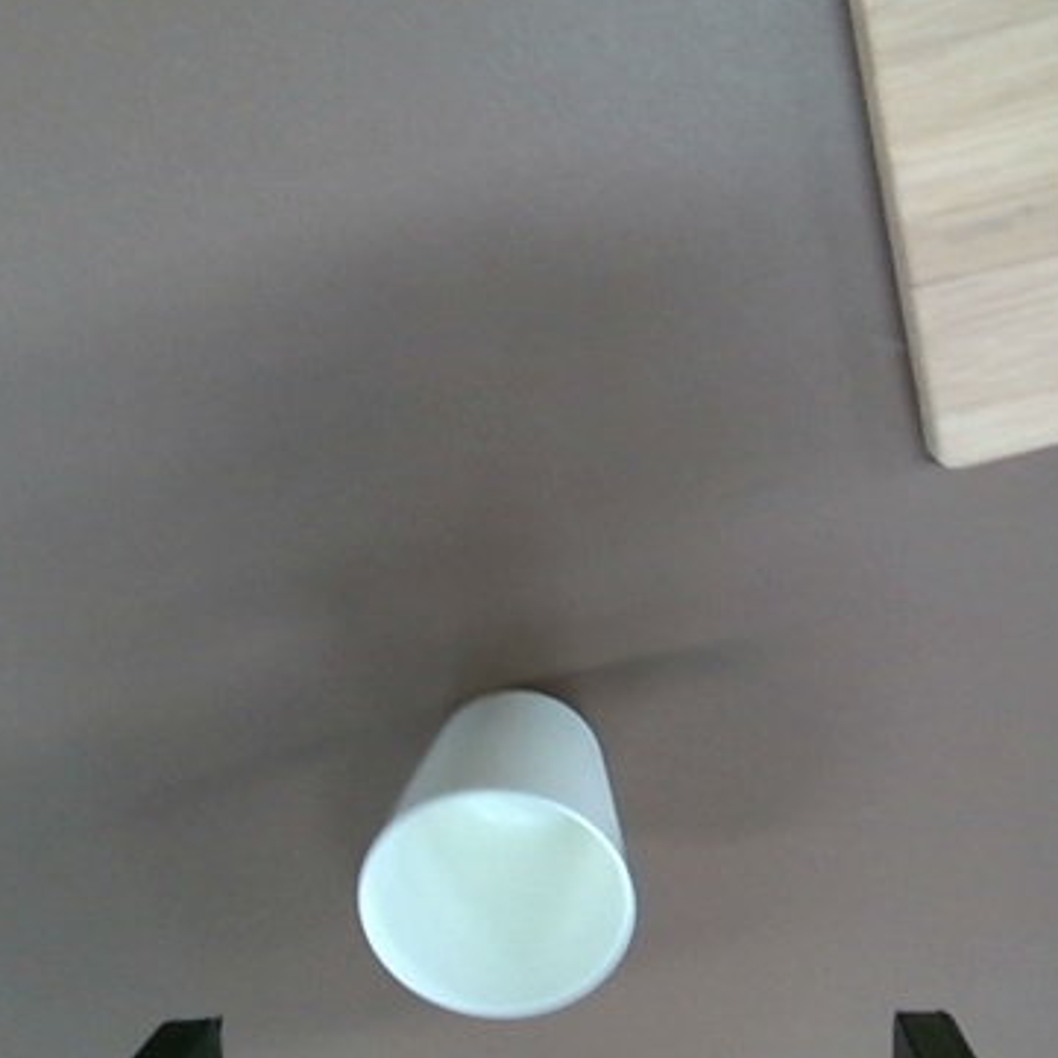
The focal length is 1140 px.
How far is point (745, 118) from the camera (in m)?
0.311
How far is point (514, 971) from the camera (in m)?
0.339
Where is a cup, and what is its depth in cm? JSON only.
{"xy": [493, 877], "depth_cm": 37.0}
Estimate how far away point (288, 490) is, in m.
0.351
